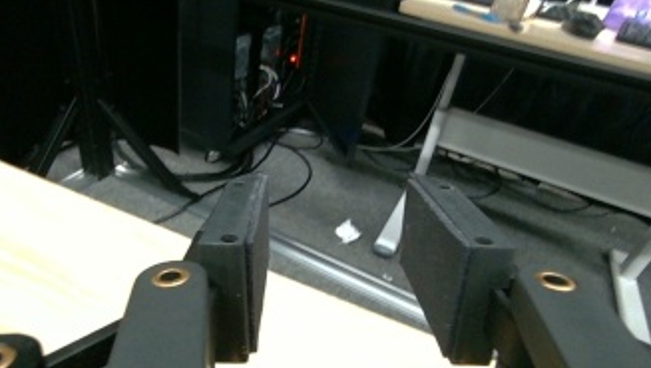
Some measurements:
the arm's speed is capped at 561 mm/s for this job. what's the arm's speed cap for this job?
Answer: it's capped at 561 mm/s.
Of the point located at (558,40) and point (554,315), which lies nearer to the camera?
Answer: point (554,315)
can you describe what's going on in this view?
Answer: a black two-jaw gripper is held over a pale wood surface, with a grey carpeted floor beyond it. there are loose black cables and a small crumpled white scrap on the floor, plus a dark cabinet with wiring and a red light inside. another desk with a light top and grey metal legs stands at the right.
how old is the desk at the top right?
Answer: i can't tell its age from a photo.
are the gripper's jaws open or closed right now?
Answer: they're open, with a clear gap between them.
